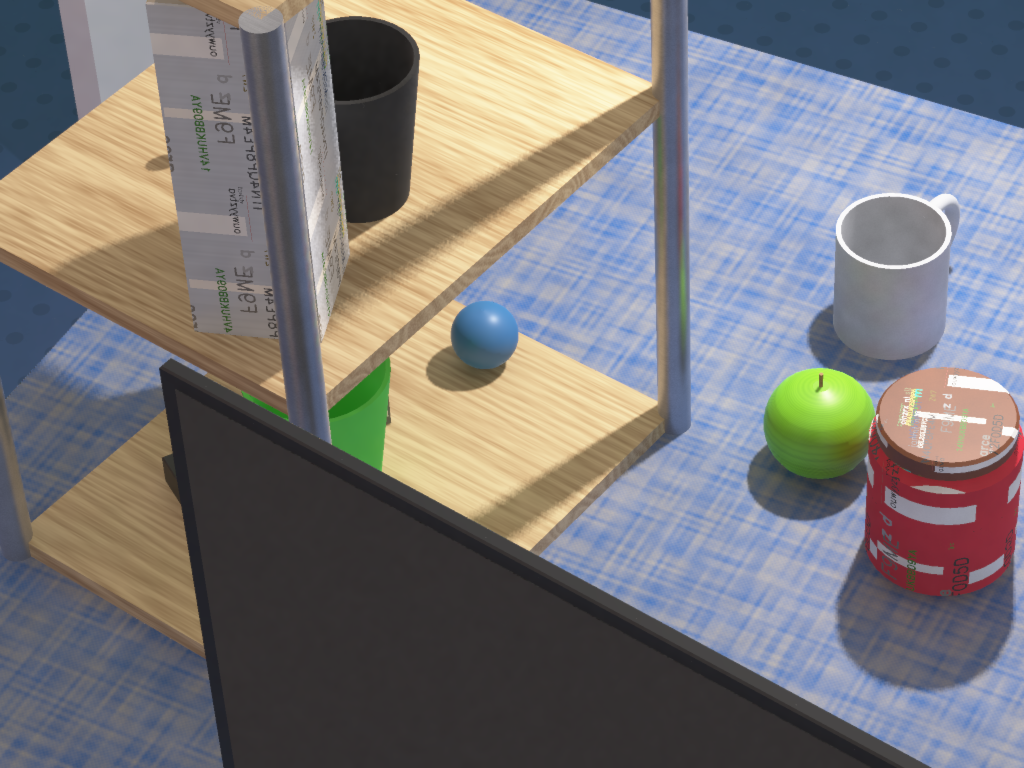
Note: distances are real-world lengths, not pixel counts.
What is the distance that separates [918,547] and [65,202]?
0.527 metres

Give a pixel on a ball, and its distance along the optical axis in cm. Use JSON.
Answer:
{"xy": [484, 334], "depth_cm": 206.3}

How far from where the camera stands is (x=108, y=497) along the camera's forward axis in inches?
79.75

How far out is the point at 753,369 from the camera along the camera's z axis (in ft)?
6.887

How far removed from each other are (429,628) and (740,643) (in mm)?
501

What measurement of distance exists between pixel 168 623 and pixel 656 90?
42.3 centimetres

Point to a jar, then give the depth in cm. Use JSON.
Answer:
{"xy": [943, 481], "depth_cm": 188.7}

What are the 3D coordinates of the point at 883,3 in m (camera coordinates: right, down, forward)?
(0.417, -0.428, 3.735)

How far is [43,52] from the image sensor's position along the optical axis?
373.7 cm

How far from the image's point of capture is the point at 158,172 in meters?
1.852

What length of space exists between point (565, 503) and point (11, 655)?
0.342 m

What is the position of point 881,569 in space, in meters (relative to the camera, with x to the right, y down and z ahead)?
(0.218, 0.109, 1.958)

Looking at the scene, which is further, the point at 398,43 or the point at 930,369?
the point at 930,369

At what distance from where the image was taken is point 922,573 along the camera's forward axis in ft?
6.350

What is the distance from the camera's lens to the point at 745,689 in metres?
1.335

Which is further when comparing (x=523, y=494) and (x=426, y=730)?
(x=523, y=494)

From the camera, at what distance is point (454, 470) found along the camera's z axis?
6.658 ft

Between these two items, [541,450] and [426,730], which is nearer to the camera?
[426,730]

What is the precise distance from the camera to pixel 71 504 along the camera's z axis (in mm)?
2023
